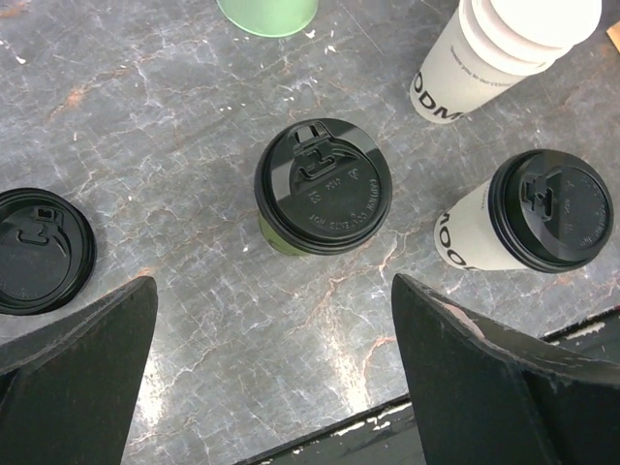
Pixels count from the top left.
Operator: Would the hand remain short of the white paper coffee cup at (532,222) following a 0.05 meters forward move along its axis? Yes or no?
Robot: Yes
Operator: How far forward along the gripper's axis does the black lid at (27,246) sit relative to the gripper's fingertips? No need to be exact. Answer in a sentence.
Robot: In the gripper's forward direction, the gap from the tips to the black lid at (27,246) measures 0.11 meters.
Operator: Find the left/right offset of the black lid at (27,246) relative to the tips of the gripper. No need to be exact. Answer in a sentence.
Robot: The off-center distance of the black lid at (27,246) from the gripper centerline is 0.18 meters to the left.
